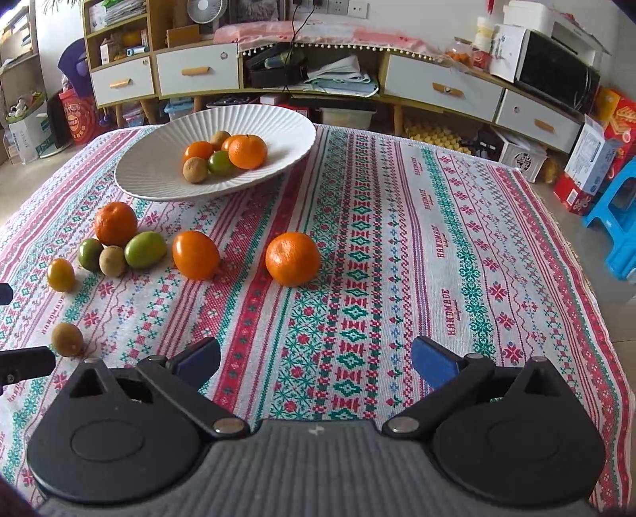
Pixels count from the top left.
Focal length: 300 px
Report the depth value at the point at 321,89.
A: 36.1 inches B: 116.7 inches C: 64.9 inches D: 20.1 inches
A
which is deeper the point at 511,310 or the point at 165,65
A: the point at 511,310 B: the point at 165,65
B
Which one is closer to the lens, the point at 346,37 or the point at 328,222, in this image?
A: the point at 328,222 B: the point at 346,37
A
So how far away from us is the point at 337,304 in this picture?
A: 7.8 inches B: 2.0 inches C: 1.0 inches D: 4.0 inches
A
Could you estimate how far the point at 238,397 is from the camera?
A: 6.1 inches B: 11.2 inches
A
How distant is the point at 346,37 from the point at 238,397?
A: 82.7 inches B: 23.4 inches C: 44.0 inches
C
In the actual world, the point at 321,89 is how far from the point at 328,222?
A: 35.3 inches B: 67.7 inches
A
